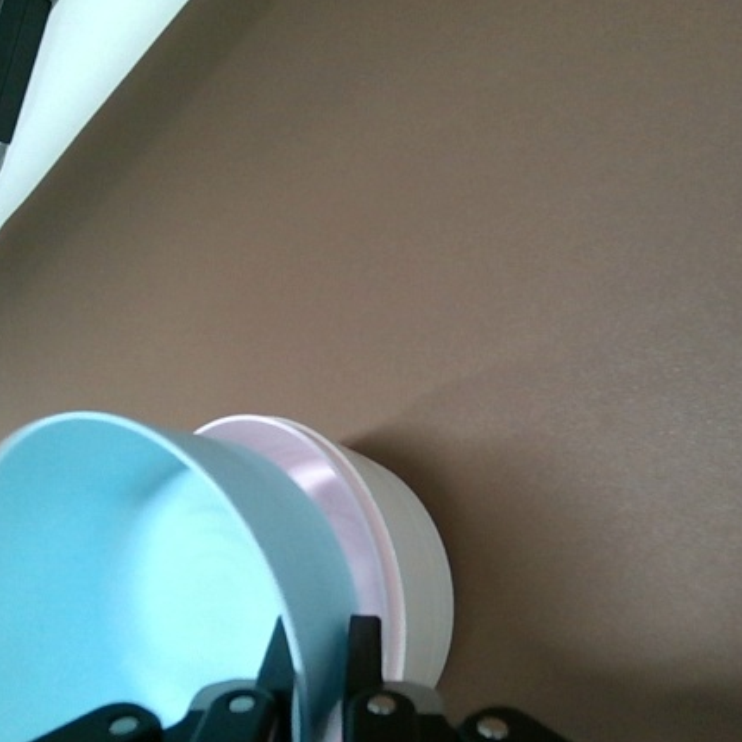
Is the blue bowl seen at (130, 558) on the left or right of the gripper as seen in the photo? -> left
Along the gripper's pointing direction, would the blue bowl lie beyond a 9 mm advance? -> yep
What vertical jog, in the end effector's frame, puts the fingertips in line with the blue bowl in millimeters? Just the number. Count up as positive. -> 18
